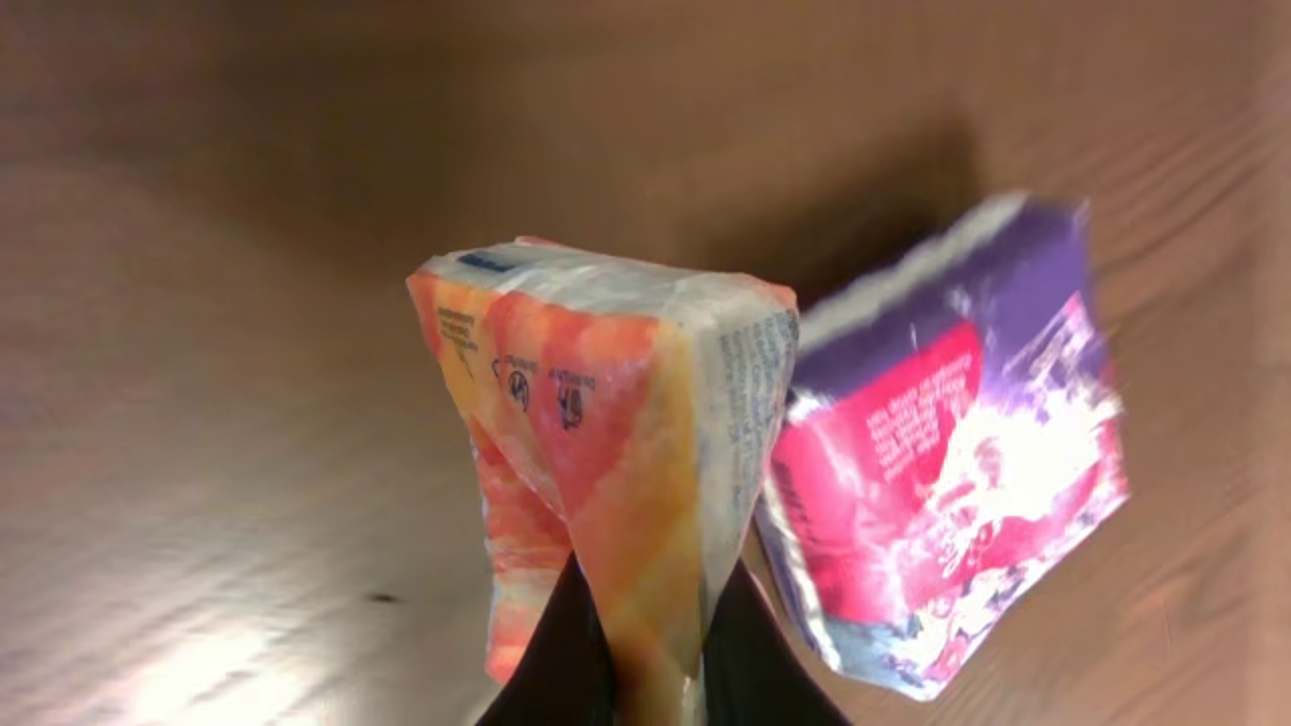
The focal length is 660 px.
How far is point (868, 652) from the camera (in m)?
0.20
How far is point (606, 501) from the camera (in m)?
0.07
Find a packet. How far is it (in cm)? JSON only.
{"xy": [943, 480], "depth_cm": 18.7}
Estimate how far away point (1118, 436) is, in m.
0.34
